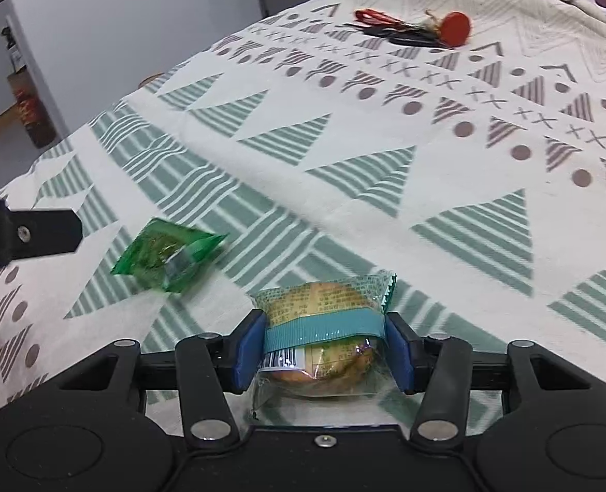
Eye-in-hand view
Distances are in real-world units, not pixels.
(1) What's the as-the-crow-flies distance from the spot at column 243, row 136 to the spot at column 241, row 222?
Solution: 4 inches
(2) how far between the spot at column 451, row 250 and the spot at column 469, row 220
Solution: 1 inch
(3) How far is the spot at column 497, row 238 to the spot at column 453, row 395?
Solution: 6 inches
